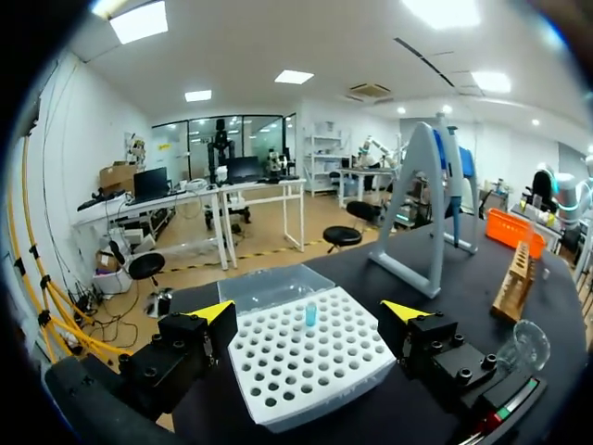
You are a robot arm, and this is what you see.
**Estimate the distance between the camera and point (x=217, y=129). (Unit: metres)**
~2.53 m

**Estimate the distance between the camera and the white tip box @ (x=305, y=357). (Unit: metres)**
~0.13 m

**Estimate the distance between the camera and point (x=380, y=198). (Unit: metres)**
~4.34 m

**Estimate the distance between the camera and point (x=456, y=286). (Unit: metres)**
~0.29 m

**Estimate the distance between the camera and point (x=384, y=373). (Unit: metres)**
~0.13 m

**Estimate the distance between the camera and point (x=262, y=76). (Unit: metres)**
~2.81 m

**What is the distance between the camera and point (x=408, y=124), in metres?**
~5.07 m

